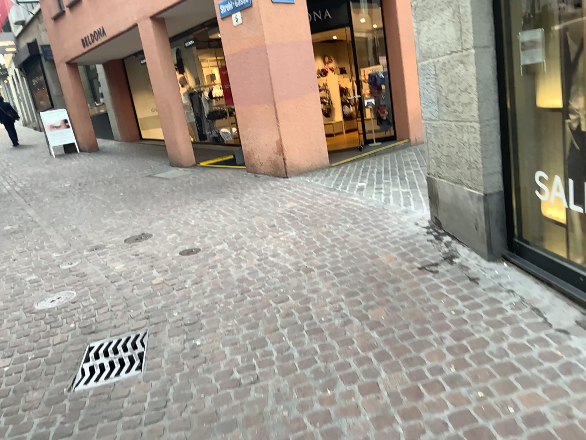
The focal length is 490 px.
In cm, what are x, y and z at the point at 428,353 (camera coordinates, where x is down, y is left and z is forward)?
(64, -68, 236)

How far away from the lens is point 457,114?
3266 millimetres

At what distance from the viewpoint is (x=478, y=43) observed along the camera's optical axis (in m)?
2.90

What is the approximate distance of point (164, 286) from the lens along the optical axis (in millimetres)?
3744

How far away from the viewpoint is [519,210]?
125 inches

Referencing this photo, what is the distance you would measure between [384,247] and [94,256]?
278cm

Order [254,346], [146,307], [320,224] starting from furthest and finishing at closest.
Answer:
1. [320,224]
2. [146,307]
3. [254,346]

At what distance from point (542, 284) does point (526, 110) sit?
39.8 inches

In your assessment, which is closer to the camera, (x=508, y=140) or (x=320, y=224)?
(x=508, y=140)

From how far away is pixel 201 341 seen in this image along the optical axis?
2854mm

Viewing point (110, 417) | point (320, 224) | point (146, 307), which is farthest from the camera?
point (320, 224)

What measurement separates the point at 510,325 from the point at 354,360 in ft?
2.68

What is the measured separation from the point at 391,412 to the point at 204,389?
0.92 metres

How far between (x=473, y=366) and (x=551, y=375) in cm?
31

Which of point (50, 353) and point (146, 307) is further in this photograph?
point (146, 307)

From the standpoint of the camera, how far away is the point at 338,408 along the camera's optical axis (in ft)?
6.88

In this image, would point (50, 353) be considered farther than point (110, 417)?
Yes

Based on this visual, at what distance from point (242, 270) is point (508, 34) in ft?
7.91

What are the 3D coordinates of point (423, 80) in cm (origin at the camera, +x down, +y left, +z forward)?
(-107, -103, 371)

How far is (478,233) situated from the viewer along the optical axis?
3.30m

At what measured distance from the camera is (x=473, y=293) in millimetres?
2861

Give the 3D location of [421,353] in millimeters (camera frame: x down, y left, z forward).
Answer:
(647, -651, 2373)

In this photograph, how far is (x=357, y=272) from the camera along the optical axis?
3.42 metres
